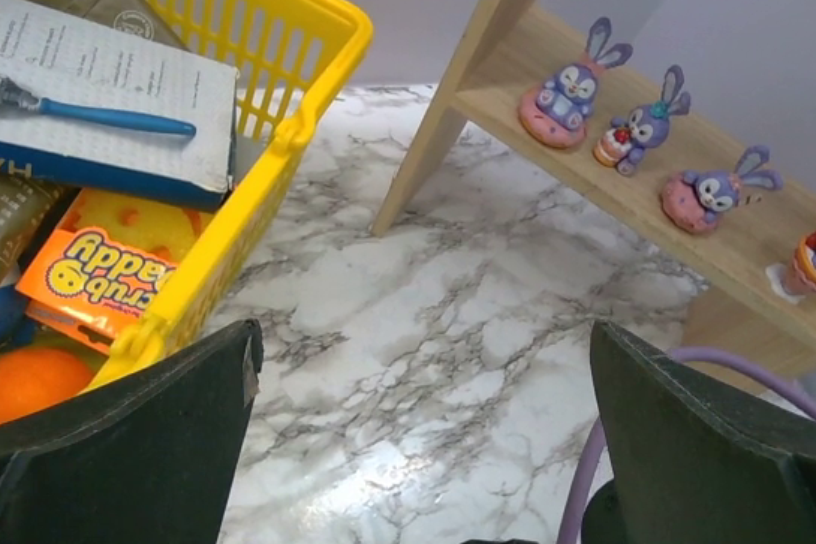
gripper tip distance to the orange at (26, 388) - 14 in.
